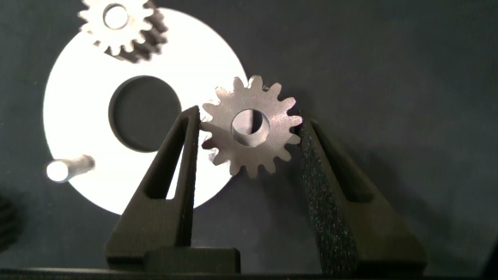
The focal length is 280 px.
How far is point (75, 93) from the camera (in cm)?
18.0
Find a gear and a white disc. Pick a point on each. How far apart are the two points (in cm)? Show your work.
Gear: at (250, 150), depth ≈ 11.3 cm
White disc: at (196, 64), depth ≈ 17.5 cm
Gap in the image plane ≈ 5.6 cm
Depth gap = 17.5 - 11.3 = 6.2 cm
Total distance = √(gap in the image plane² + depth gap²) = √(5.6² + 6.2²) = 8.4 cm
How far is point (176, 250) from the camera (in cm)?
6.3
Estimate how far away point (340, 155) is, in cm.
9.5
